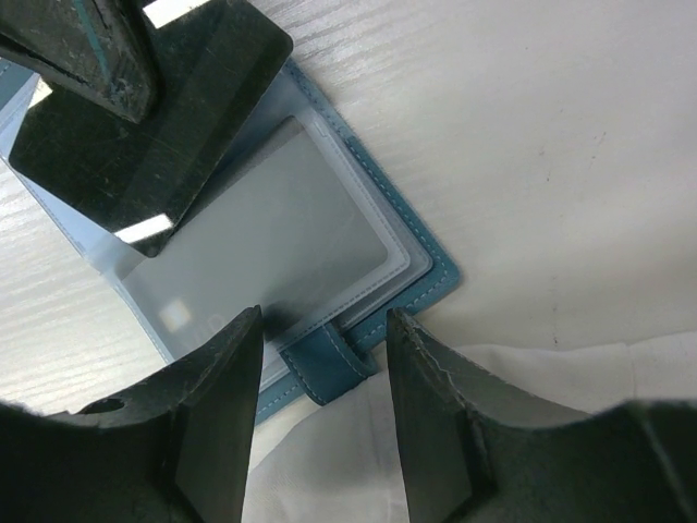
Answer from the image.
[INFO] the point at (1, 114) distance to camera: 16.5 centimetres
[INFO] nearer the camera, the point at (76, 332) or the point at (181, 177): The point at (181, 177)
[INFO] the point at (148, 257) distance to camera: 15.4 centimetres
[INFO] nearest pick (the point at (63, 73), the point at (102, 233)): The point at (63, 73)
